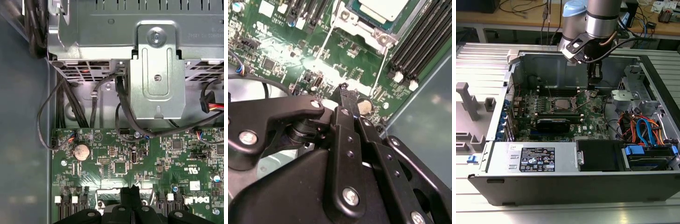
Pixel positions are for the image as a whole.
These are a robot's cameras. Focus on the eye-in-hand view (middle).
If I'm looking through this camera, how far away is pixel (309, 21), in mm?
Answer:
roughly 189 mm
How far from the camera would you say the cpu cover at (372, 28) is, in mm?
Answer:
roughly 201 mm
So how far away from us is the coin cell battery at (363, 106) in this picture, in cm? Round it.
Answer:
roughly 25 cm
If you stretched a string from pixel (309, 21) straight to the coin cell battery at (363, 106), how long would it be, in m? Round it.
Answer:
roughly 0.11 m
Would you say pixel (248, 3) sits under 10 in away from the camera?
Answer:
yep
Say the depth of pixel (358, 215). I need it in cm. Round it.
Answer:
roughly 6 cm
